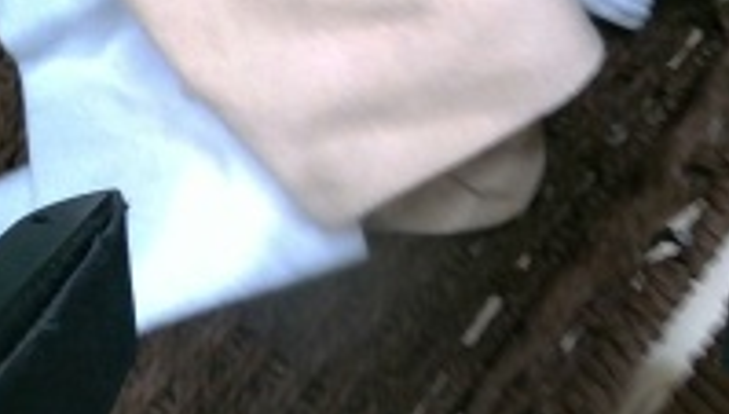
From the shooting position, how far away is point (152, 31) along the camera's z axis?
18.2 cm

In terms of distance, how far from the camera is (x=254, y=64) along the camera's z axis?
0.178 metres

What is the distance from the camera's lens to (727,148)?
0.175 meters

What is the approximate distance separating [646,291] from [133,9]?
0.427ft

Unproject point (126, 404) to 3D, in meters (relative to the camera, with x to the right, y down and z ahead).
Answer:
(-0.062, 0.052, 0.208)

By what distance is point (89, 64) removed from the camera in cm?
20.0

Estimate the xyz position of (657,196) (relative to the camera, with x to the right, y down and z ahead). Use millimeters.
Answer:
(67, -3, 181)

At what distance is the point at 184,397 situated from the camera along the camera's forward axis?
21.0 centimetres

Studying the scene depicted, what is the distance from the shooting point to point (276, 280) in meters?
0.199

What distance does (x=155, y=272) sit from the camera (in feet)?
0.645

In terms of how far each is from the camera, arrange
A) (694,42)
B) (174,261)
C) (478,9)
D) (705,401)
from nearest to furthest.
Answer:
(705,401) < (478,9) < (174,261) < (694,42)

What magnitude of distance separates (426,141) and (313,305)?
64 mm

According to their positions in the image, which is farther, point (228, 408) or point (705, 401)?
point (228, 408)

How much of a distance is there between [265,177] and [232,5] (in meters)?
0.043

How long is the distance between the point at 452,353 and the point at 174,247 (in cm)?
8.0

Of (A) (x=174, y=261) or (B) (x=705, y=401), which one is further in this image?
(A) (x=174, y=261)

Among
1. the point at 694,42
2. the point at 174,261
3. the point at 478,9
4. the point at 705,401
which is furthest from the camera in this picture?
the point at 694,42

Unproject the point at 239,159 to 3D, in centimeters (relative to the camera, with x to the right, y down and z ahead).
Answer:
(-3.1, -1.2, 19.9)

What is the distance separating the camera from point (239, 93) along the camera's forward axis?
179 mm

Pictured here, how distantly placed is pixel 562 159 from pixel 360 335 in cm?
7.4

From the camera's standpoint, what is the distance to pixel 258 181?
198 mm
